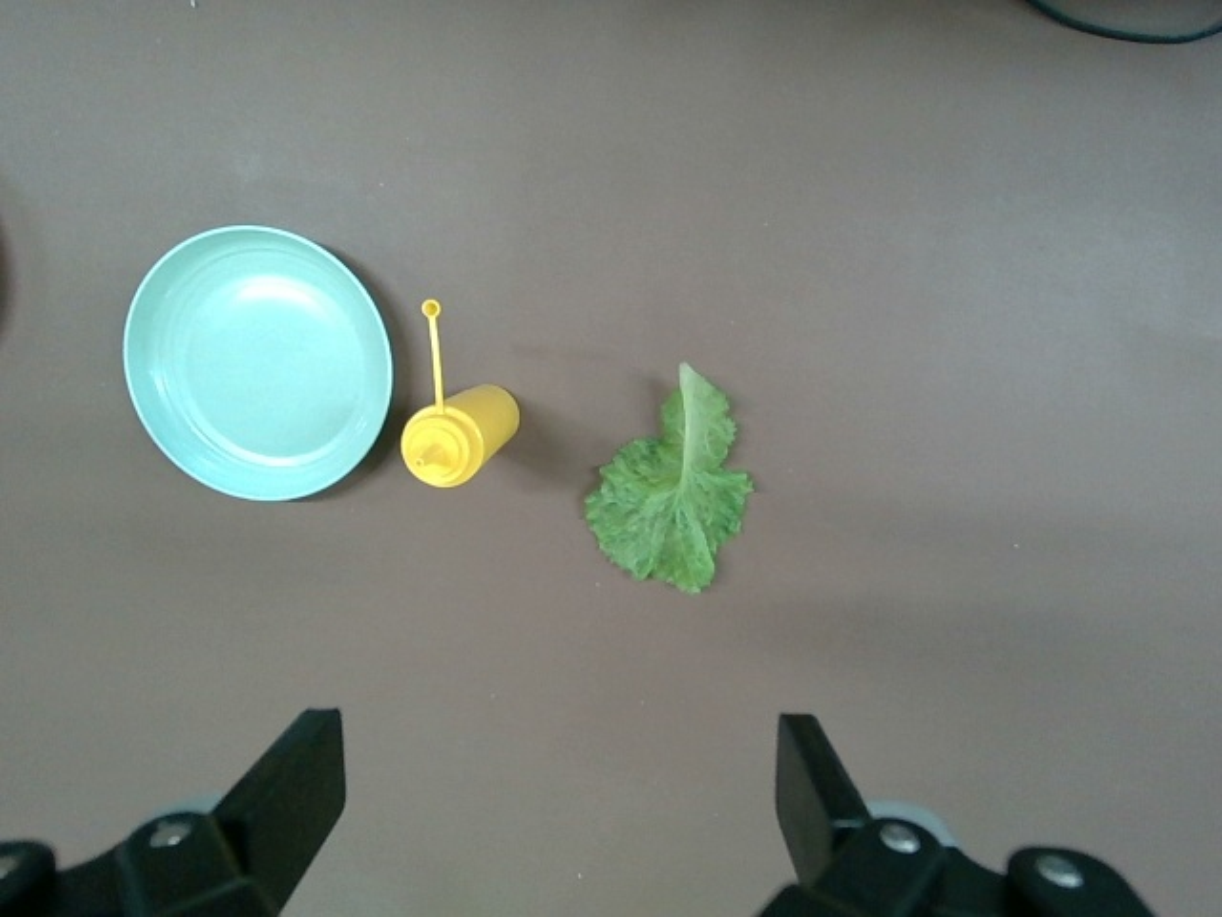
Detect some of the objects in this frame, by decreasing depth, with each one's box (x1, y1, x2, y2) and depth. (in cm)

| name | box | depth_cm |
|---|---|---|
| turquoise plate | [124, 225, 391, 501] | 55.2 |
| green lettuce leaf | [584, 363, 754, 594] | 55.0 |
| yellow sauce bottle | [401, 300, 519, 487] | 41.0 |

